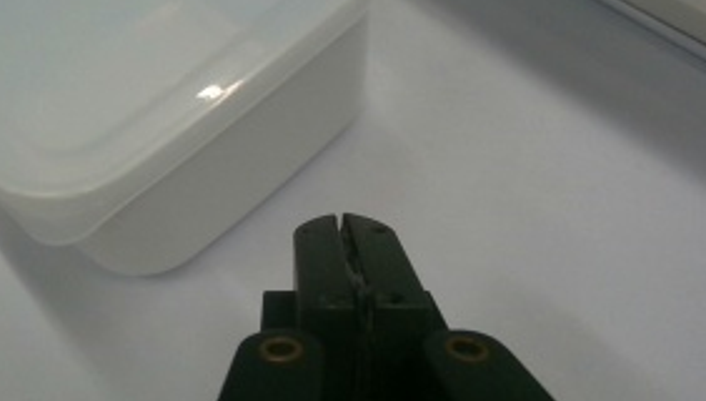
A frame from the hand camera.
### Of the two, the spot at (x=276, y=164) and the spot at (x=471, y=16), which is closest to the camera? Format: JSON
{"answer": "spot at (x=276, y=164)"}

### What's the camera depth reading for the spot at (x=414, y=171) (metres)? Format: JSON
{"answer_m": 0.196}

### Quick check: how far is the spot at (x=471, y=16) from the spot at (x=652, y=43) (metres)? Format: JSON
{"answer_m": 0.067}

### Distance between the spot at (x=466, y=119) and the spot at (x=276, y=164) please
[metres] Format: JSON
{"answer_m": 0.073}

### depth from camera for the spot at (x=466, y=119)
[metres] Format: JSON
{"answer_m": 0.207}

